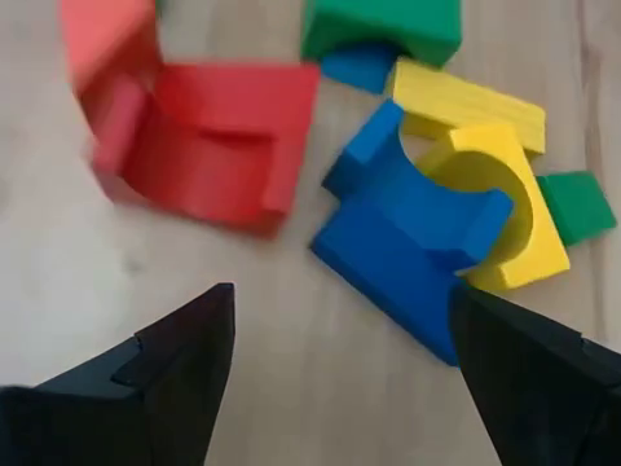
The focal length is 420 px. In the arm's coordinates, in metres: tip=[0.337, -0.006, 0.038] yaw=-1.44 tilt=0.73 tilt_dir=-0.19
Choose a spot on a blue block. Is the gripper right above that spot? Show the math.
Blue block: pixel (356, 65)
Spot straight below the gripper: (302, 328)
Error right in the picture ≈ 0.020 m
Error up in the picture ≈ 0.105 m
Picture right, in the arm's axes = (cos(yaw), sin(yaw)) = (cos(-1.44), sin(-1.44)) = (0.130, -0.991)
Picture up, in the arm's axes = (-sin(yaw), cos(yaw)) = (0.991, 0.130)
Move = error right × picture right + error up × picture up = 0.020 × (0.130, -0.991) + 0.105 × (0.991, 0.130) = (0.107, -0.006) m
New position = tip + move = (0.337, -0.006) + (0.107, -0.006) = (0.444, -0.012) m
Length of the move = √(0.107² + (-0.006)²) = 0.107 m
Lined up (within 0.02 m)? 0.107 ≥ 0.02, so no
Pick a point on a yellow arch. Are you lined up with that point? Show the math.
Yellow arch: pixel (474, 162)
Spot straight below the gripper: (302, 328)
Error right in the picture ≈ 0.058 m
Error up in the picture ≈ 0.058 m
Picture right, in the arm's axes = (cos(yaw), sin(yaw)) = (cos(-1.44), sin(-1.44)) = (0.130, -0.991)
Picture up, in the arm's axes = (-sin(yaw), cos(yaw)) = (0.991, 0.130)
Move = error right × picture right + error up × picture up = 0.058 × (0.130, -0.991) + 0.058 × (0.991, 0.130) = (0.065, -0.050) m
New position = tip + move = (0.337, -0.006) + (0.065, -0.050) = (0.402, -0.056) m
Length of the move = √(0.065² + (-0.050)²) = 0.082 m
Lined up (within 0.02 m)? 0.082 ≥ 0.02, so no
